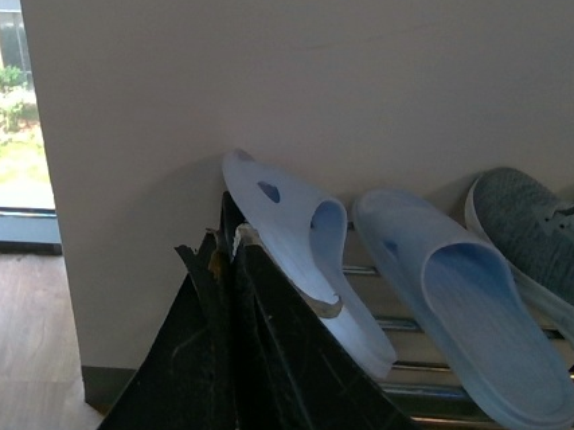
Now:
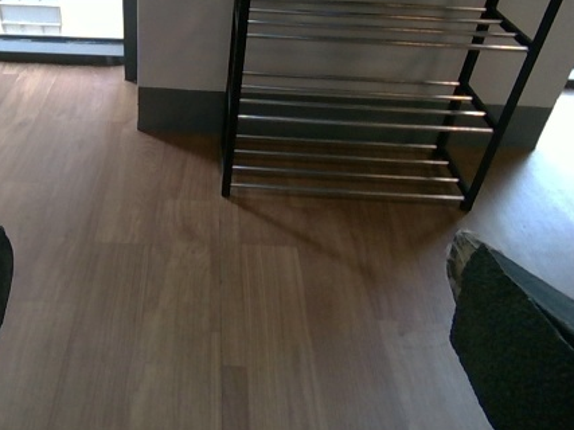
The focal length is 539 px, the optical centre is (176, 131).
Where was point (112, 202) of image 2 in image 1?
hidden
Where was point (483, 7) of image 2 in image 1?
hidden
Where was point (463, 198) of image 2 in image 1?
hidden
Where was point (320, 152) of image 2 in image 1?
hidden
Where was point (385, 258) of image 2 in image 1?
hidden
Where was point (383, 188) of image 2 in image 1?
hidden
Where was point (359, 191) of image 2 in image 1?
hidden
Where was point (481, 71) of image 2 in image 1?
hidden
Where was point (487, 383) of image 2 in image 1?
on the gripper
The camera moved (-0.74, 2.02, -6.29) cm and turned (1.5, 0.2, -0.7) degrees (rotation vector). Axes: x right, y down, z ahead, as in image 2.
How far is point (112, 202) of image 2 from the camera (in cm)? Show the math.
Same point in image 1: hidden, so can't triangulate
Depth by eye ≈ 97.2 cm
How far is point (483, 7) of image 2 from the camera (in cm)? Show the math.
Same point in image 1: hidden, so can't triangulate
Depth by eye ≈ 103.6 cm
